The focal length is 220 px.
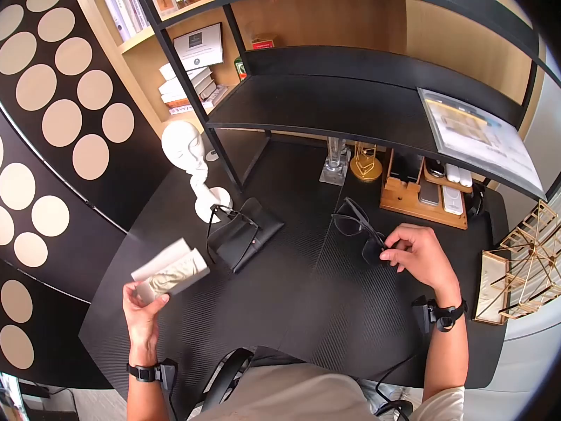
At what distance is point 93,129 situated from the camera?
0.455 m

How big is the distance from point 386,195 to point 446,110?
10.71 inches

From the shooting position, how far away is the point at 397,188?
502 millimetres

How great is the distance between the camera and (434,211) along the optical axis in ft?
1.498

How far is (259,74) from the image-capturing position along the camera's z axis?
0.490m

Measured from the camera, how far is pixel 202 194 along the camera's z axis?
504 millimetres

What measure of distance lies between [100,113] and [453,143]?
921 millimetres

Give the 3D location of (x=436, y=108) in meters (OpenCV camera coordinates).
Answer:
(0.320, -0.202, 0.311)

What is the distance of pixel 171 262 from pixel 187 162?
8.67 inches

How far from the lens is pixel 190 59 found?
78.5cm

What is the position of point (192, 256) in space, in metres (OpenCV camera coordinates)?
(-0.191, 0.102, 0.434)

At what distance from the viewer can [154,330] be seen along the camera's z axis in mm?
320

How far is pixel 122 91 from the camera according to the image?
532 millimetres

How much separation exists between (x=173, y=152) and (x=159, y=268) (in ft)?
0.824

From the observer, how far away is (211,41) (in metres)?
0.715

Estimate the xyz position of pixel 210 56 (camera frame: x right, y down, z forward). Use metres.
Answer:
(-0.299, -0.708, 0.755)
